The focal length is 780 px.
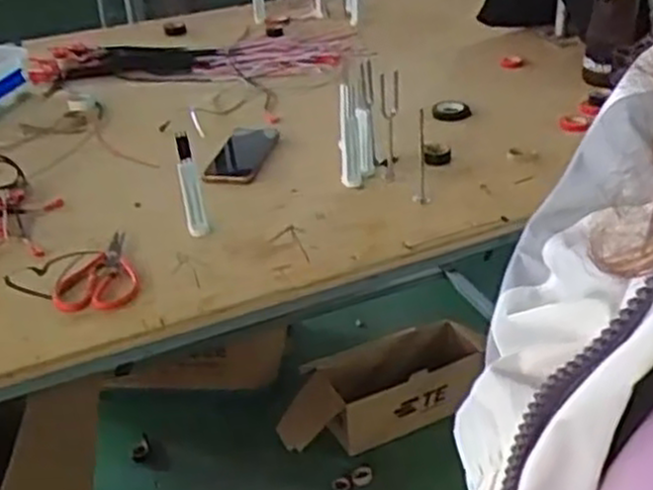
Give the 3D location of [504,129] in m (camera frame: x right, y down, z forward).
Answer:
(0.269, -0.175, 1.185)

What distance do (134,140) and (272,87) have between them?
281 millimetres

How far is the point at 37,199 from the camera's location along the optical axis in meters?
1.072

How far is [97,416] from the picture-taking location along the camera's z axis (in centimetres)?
162.8

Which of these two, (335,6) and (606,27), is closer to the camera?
(606,27)

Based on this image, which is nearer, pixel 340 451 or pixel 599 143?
pixel 599 143

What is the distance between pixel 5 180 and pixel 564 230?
942mm

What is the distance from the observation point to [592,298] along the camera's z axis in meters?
0.318

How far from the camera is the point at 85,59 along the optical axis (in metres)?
1.546

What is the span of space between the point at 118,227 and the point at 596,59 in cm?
79.3

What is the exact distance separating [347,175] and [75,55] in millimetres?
774

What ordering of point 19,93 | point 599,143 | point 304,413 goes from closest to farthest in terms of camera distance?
1. point 599,143
2. point 19,93
3. point 304,413

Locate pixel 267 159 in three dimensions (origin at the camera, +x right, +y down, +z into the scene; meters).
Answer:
(-0.085, -0.123, 1.134)

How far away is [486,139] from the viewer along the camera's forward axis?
116.1cm

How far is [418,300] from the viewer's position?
1.817m

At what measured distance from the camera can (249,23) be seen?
68.89 inches

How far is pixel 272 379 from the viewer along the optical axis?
5.813ft

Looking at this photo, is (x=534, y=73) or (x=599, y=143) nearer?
(x=599, y=143)

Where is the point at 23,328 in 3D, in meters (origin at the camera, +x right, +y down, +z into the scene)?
(-0.325, 0.089, 0.840)

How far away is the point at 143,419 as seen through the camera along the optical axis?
1669 millimetres

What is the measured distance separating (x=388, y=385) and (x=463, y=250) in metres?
0.676

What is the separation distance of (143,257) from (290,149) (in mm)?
327

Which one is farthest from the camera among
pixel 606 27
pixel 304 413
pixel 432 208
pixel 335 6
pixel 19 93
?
pixel 335 6
